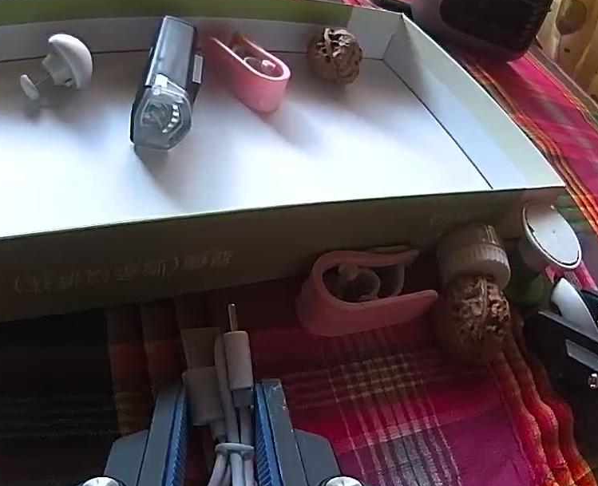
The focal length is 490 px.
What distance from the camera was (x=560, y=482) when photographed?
0.14 meters

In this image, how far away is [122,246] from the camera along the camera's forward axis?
11.3 centimetres

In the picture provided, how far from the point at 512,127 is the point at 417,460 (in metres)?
0.16

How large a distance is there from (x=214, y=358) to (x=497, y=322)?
3.67 inches

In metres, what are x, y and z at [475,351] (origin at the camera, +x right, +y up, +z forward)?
(0.059, -0.034, 0.151)

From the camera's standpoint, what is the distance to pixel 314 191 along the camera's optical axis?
7.56 inches

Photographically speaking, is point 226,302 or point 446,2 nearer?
point 226,302

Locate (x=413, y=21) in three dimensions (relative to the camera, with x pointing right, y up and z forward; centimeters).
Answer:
(9.9, 18.0, 36.8)

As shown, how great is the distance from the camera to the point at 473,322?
0.15m

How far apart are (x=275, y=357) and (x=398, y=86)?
194 millimetres

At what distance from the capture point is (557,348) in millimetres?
160

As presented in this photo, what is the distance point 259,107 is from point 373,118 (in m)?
0.06

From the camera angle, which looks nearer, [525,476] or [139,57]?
[525,476]

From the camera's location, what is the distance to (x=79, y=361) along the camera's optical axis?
0.12 metres

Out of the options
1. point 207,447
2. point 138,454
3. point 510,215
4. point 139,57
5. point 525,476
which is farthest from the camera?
point 139,57

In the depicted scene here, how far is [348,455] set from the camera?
0.13 m

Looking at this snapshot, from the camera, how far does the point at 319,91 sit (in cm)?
24.3
